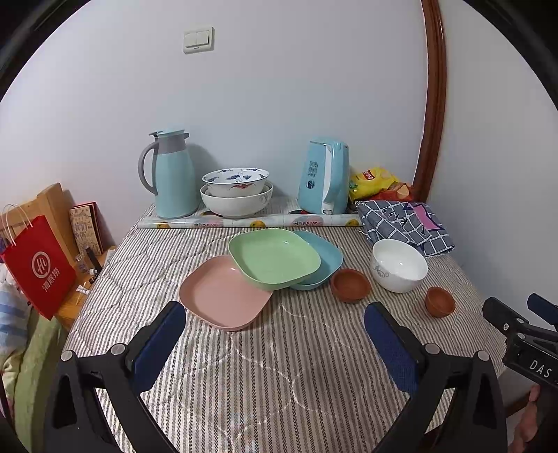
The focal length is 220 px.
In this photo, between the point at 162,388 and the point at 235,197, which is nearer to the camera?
the point at 162,388

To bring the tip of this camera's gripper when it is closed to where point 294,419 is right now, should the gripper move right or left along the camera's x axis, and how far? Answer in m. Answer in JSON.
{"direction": "right", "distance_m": 0.023}

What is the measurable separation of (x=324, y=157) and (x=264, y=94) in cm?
26.6

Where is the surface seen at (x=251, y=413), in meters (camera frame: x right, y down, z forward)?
(-0.029, 0.206, 0.196)

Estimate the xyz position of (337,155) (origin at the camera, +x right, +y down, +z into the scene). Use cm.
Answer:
(14.2, -19.9, 45.2)

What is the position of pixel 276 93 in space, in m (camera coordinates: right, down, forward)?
(0.001, -0.433, 0.517)

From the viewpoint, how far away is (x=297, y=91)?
1.697 feet

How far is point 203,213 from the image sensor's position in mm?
579

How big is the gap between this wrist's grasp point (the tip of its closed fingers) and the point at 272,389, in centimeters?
17.8

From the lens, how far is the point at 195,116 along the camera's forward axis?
0.53 metres

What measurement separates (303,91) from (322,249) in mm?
469

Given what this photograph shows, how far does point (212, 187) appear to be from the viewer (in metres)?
0.50

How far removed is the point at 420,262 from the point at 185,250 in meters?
0.50

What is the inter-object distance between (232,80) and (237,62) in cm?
6.3

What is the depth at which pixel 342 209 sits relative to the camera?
1.895 ft

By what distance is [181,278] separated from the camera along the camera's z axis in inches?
14.87

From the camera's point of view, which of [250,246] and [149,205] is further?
[149,205]

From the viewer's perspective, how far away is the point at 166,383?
21.2cm

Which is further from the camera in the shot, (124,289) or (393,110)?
(393,110)

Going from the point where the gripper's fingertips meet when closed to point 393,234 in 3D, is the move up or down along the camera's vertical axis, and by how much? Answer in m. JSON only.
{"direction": "up", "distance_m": 0.052}

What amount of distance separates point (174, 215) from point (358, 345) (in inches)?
20.91

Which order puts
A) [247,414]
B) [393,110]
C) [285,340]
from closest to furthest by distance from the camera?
[247,414]
[285,340]
[393,110]

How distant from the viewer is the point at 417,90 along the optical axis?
1.631ft

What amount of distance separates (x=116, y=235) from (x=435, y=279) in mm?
1071

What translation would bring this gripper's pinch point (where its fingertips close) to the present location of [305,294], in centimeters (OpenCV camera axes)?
(5.2, 5.5, 23.2)

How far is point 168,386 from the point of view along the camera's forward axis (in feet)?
0.69

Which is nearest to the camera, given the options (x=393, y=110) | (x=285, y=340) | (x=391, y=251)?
(x=285, y=340)
